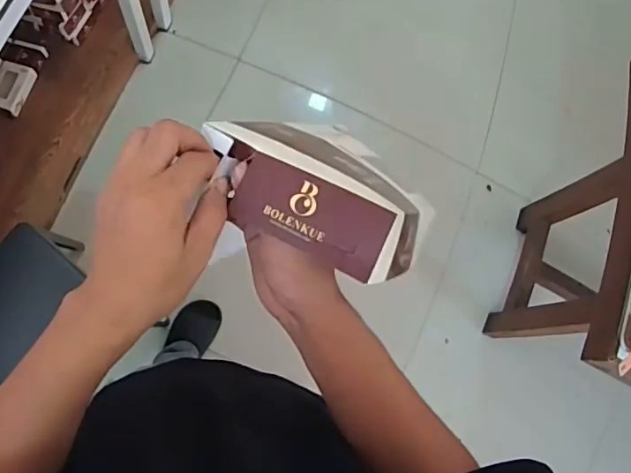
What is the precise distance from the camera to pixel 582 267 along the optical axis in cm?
152.0

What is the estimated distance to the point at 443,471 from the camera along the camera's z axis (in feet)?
1.23

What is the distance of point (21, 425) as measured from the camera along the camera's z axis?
0.936 feet

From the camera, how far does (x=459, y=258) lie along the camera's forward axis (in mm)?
1616

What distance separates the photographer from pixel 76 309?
0.996ft

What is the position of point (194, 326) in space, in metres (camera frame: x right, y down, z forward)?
(-0.311, 0.236, 1.378)

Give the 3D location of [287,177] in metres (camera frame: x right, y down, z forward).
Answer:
(-0.017, -0.037, 0.341)

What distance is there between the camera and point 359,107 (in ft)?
5.44

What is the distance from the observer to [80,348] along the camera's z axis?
293 mm

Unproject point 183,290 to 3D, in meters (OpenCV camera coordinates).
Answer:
(-0.077, 0.032, 0.310)

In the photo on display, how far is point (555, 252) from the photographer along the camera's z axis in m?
1.50

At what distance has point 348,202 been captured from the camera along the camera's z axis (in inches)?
12.96
